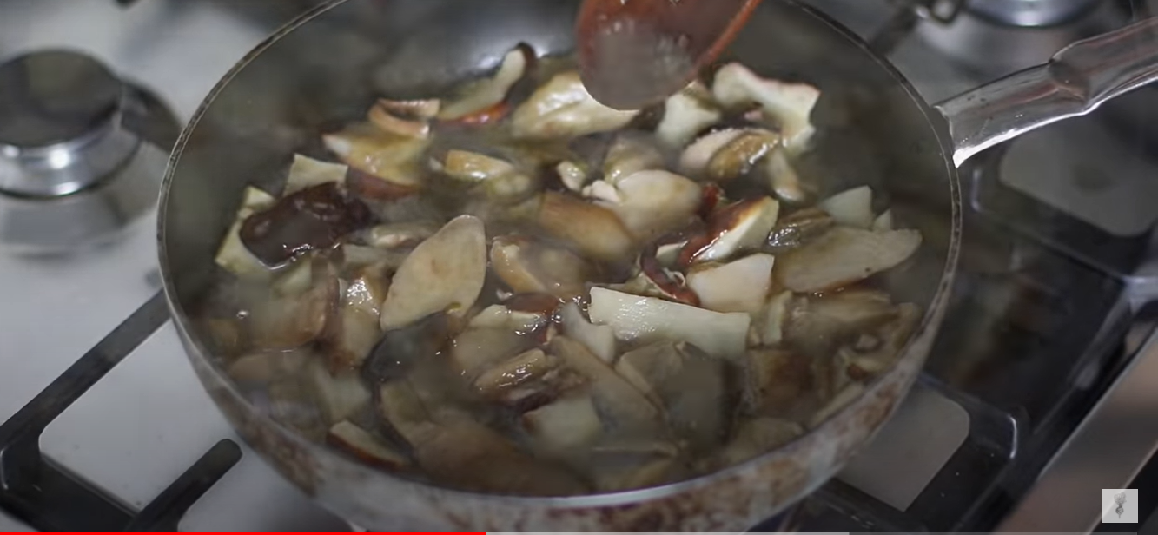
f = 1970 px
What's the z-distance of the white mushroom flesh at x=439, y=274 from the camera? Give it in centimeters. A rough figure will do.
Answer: Around 68 cm.
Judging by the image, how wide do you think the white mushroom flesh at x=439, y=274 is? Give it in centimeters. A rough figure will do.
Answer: Around 3 cm.
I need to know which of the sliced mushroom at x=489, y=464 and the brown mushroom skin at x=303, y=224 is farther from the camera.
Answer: The brown mushroom skin.
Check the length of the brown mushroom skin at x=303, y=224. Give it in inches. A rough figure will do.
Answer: Around 2 in.
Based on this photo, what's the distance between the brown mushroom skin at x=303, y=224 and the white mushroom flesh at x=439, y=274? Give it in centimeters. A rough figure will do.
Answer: Around 6 cm.
